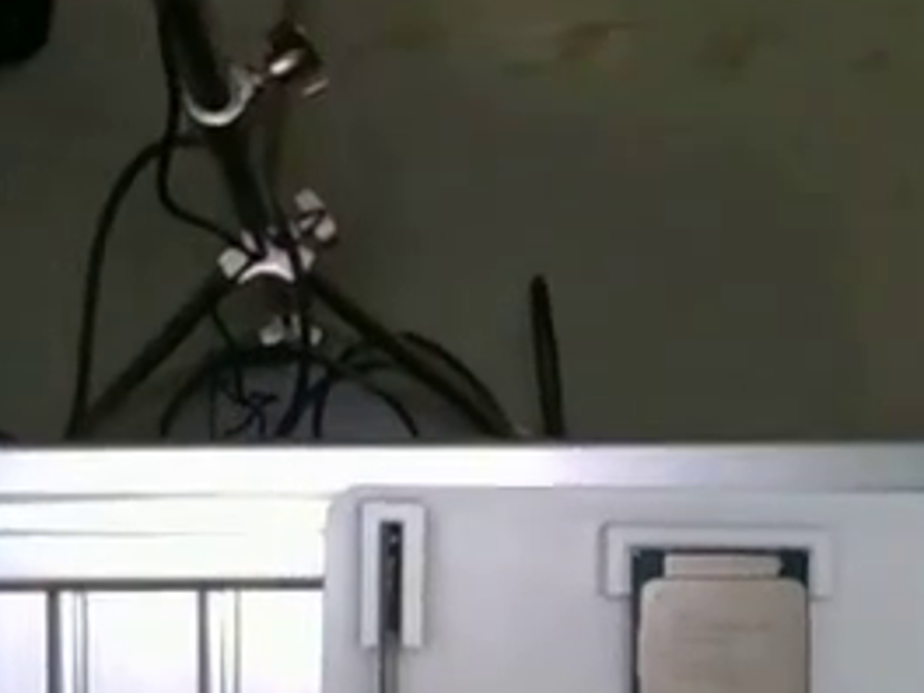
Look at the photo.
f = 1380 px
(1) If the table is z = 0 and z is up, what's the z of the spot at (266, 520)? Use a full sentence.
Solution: The spot at (266, 520) is 0.0 inches above the table.
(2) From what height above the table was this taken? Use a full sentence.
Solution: The lens's height over the table is 14.2 inches.
